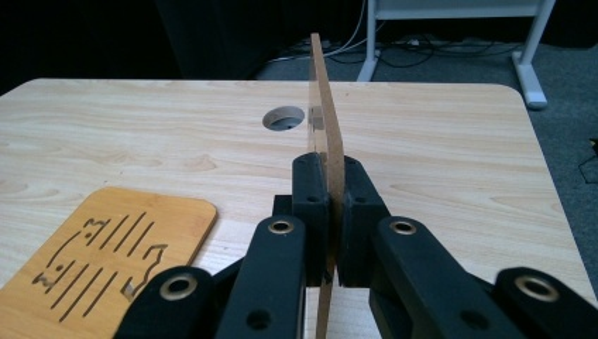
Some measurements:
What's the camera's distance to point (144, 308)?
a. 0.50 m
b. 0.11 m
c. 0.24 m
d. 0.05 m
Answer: d. 0.05 m
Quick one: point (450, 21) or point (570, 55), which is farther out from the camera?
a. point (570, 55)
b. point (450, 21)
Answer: b. point (450, 21)
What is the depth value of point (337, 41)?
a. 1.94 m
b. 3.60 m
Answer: a. 1.94 m
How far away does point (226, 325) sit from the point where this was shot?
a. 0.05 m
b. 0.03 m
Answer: a. 0.05 m
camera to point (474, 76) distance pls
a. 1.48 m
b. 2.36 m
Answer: a. 1.48 m
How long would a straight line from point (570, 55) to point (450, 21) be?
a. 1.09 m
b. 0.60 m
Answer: b. 0.60 m
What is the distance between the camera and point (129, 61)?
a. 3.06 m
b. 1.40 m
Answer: b. 1.40 m
